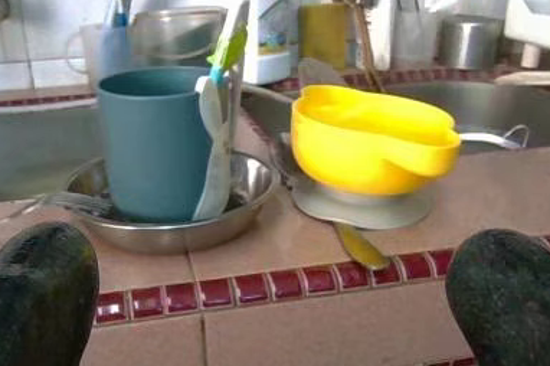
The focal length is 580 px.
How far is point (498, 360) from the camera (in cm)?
8.5
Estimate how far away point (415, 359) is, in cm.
36.2
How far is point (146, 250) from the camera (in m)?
0.34
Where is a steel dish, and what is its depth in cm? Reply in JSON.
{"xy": [255, 180], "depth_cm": 39.9}
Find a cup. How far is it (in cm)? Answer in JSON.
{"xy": [157, 143], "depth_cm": 32.5}
